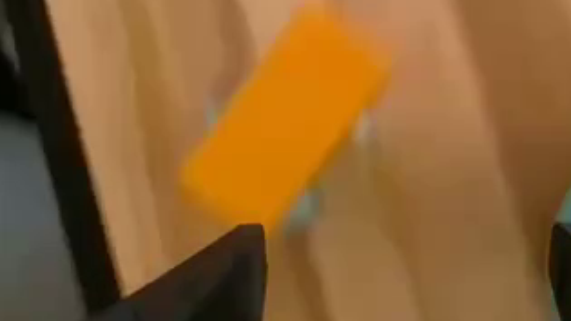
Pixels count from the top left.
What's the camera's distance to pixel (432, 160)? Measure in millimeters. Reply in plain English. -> Along the camera's viewing axis, pixel (432, 160) is 247 mm out.
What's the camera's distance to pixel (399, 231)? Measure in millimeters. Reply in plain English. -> Along the camera's viewing axis, pixel (399, 231) is 252 mm out.
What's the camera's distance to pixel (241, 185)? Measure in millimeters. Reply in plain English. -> Along the camera's viewing axis, pixel (241, 185) is 160 mm out.
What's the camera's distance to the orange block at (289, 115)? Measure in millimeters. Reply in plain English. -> Along the camera's viewing axis, the orange block at (289, 115) is 155 mm out.
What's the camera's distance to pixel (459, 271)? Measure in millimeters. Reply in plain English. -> Along the camera's viewing axis, pixel (459, 271) is 244 mm out.
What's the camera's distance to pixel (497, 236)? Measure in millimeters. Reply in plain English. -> Along the camera's viewing axis, pixel (497, 236) is 239 mm out.
